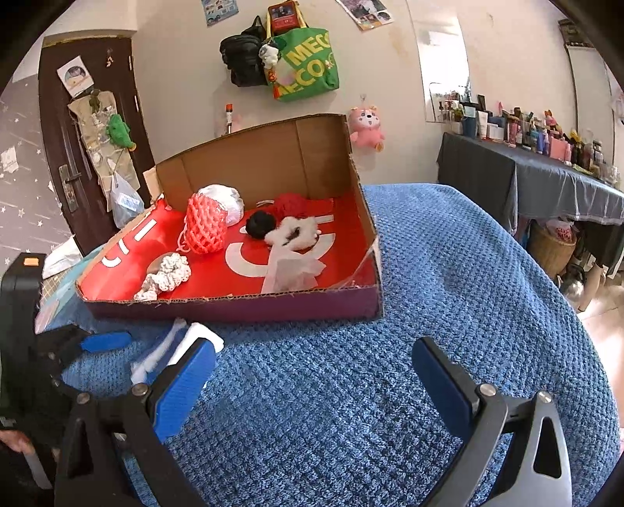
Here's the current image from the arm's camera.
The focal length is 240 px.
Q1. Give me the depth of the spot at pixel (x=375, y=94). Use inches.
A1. 37.5

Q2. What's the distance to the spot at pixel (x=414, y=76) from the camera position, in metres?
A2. 0.846

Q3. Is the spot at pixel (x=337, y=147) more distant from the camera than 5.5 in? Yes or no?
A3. Yes

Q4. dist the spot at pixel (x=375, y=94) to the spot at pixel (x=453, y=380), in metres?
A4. 1.325

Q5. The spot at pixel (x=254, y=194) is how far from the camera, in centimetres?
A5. 38.3

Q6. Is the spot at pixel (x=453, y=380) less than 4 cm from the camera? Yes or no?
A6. No

